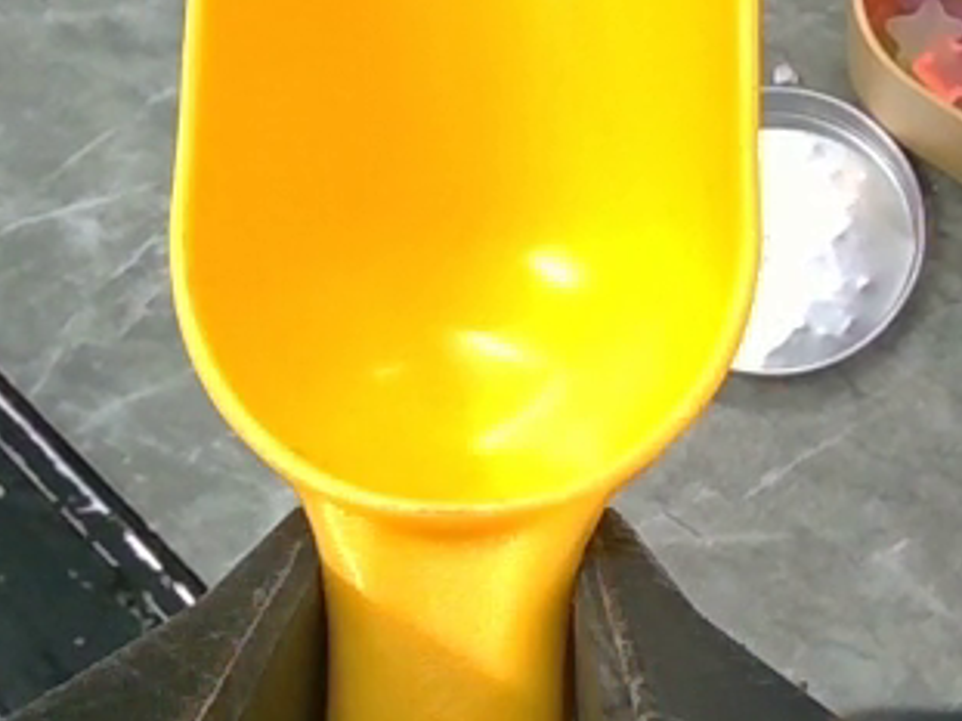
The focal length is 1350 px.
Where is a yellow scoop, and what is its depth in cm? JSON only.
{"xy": [468, 51], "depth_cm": 15.3}
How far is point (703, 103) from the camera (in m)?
0.140
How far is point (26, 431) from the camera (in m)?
0.401
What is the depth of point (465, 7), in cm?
15.2
